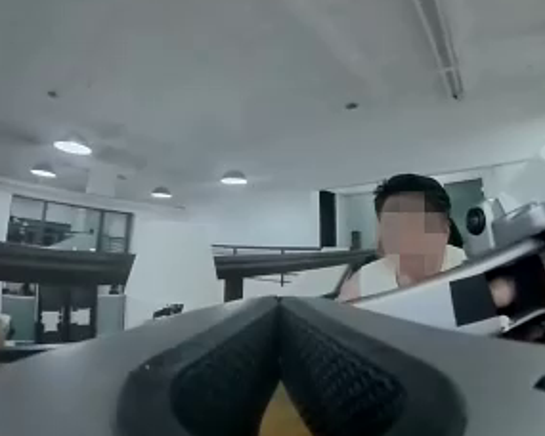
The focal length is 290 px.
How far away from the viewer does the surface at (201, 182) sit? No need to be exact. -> 635 cm
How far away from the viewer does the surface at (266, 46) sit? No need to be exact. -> 289 cm
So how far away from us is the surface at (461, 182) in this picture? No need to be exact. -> 486 cm
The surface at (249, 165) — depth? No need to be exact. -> 579 cm
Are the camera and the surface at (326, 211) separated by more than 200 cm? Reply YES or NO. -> YES
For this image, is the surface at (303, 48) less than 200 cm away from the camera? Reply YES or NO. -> NO
